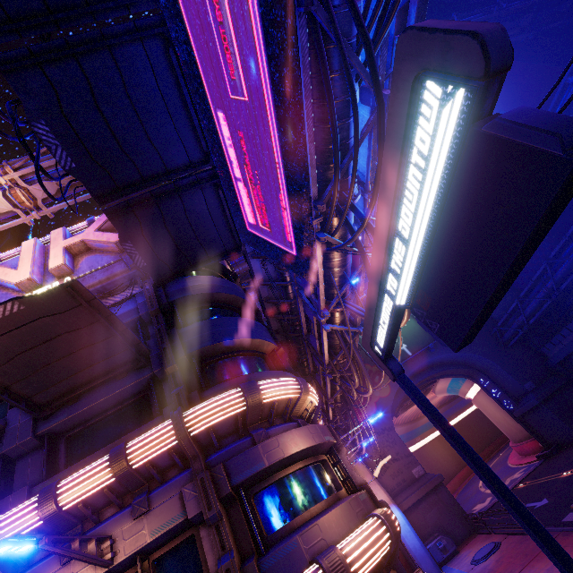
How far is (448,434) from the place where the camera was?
487 centimetres

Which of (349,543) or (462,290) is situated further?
(349,543)

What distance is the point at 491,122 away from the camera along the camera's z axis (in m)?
2.06

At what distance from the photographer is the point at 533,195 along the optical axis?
2.04 metres

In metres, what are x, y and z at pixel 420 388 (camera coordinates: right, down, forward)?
(16.23, 12.33, 34.75)

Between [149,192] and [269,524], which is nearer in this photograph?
[269,524]

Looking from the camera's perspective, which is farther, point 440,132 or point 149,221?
point 149,221

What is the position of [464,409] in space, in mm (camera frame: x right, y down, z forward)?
(40088, 27769, 64625)

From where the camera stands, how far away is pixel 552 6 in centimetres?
2486

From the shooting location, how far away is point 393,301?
4441 mm

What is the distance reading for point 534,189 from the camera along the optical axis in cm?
201

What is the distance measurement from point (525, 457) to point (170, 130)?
47.0 metres

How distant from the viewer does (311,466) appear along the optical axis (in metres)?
9.48

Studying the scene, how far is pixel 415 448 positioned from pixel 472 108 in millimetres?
63738

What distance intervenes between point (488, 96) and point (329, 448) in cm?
1106

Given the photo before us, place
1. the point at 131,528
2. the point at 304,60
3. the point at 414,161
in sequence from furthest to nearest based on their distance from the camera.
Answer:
the point at 131,528 → the point at 304,60 → the point at 414,161

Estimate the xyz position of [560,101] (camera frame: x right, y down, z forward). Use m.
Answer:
(20.19, -13.60, 21.08)

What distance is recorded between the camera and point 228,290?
14305mm

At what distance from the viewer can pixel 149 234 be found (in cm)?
1118

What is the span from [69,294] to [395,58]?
9.16 m

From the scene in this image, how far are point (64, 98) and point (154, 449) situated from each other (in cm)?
988

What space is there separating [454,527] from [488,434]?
5128 cm

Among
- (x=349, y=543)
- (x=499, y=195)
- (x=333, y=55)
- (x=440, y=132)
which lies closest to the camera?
(x=499, y=195)
